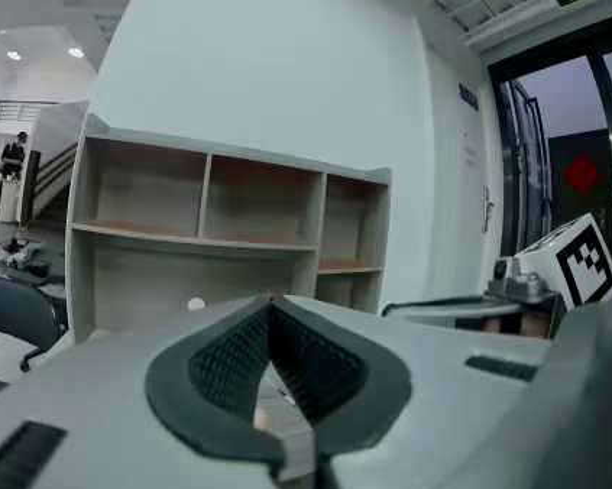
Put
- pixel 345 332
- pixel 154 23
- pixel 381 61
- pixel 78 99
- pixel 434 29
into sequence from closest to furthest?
pixel 345 332, pixel 154 23, pixel 381 61, pixel 434 29, pixel 78 99

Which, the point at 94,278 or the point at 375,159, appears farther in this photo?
the point at 375,159

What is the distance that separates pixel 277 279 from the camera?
721 millimetres

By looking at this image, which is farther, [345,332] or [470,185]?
[470,185]

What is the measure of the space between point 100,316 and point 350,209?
0.90m

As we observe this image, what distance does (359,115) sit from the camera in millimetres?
741

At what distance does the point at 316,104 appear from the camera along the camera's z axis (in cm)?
65.6

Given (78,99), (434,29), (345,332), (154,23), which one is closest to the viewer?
(345,332)

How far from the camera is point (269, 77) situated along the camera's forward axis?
0.57m

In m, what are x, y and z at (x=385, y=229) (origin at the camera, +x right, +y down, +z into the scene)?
(0.260, -0.044, 0.712)

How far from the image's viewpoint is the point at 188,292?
0.60 meters

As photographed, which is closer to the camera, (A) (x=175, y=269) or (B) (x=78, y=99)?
(A) (x=175, y=269)

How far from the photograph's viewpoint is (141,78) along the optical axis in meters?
0.40

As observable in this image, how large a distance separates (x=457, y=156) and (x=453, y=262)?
61.6 centimetres

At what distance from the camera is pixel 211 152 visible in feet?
1.44

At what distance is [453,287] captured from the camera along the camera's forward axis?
126.9 cm

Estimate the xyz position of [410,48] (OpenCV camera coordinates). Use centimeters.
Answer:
(60.2, -97.8, 82.4)

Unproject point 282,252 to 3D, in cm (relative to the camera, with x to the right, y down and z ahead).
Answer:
(-7.4, 2.7, 70.9)

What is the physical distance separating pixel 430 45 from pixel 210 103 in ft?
4.58

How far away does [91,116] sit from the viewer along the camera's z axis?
0.30 metres

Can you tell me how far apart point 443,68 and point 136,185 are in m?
1.75

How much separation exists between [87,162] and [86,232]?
0.595ft

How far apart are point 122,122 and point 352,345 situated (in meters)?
0.72
